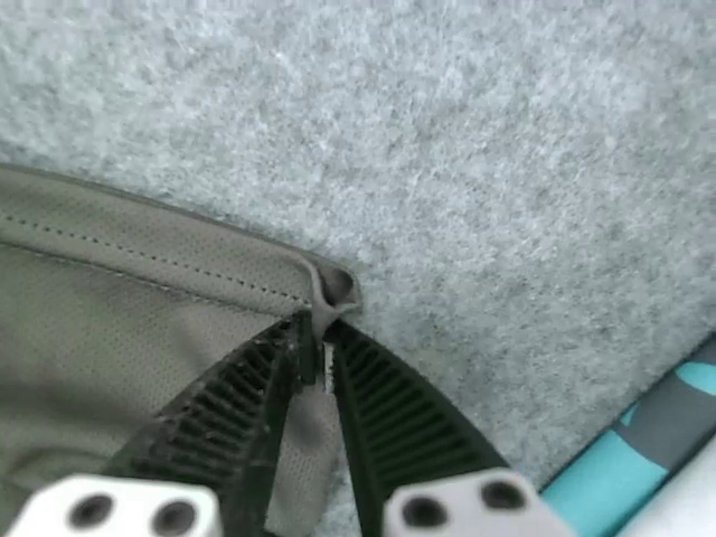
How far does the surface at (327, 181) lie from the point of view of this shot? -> 115 millimetres.
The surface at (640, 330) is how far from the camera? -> 128 millimetres.
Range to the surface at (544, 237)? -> 120 millimetres.
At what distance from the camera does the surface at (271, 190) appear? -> 116 millimetres.
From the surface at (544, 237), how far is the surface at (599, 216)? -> 13 millimetres.
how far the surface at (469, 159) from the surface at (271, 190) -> 45 millimetres.
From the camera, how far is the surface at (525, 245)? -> 120 millimetres.
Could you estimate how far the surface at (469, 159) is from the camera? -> 114 millimetres.
